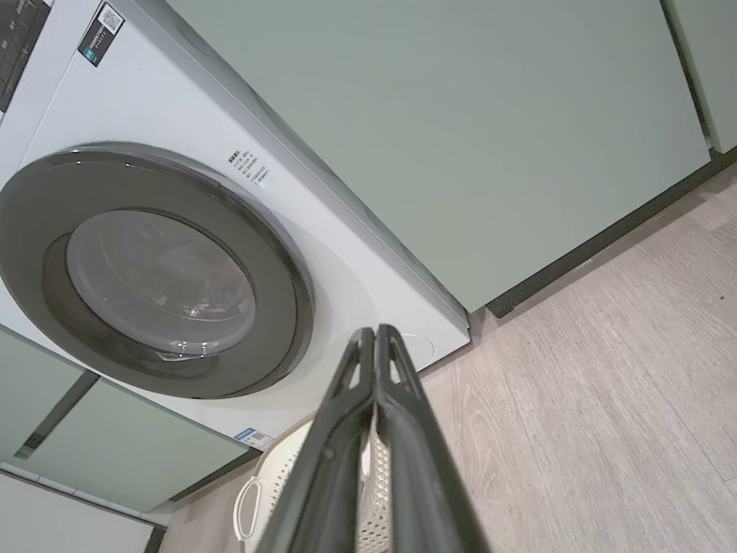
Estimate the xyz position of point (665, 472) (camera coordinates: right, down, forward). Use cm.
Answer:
(34.2, 22.6, 41.5)

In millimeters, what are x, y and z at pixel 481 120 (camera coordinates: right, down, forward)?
(148, -202, 485)

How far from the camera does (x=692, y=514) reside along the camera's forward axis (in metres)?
0.376

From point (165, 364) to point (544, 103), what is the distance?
2.551 feet

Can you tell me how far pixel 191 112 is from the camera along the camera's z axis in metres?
0.464

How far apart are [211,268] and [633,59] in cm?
66.8

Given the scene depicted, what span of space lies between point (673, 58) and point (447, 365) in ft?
1.951

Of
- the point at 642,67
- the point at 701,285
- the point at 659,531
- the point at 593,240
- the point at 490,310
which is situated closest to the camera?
the point at 659,531

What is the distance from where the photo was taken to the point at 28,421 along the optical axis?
0.866 metres

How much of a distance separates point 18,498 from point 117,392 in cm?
59.9

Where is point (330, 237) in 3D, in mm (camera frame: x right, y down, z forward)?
(-57, -58, 573)

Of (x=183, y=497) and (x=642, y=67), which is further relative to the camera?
(x=183, y=497)

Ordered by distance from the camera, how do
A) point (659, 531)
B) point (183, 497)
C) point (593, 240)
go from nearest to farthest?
point (659, 531), point (593, 240), point (183, 497)

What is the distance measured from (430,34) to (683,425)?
0.549 metres

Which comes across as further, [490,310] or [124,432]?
[124,432]

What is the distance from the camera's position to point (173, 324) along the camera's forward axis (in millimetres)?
724

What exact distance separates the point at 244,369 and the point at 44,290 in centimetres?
35.2

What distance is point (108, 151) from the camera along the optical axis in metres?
0.468

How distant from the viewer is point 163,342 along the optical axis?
2.391 feet

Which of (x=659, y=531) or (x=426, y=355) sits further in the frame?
(x=426, y=355)

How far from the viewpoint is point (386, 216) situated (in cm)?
56.0

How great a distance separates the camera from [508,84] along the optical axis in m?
0.460

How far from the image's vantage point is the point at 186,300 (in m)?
0.685
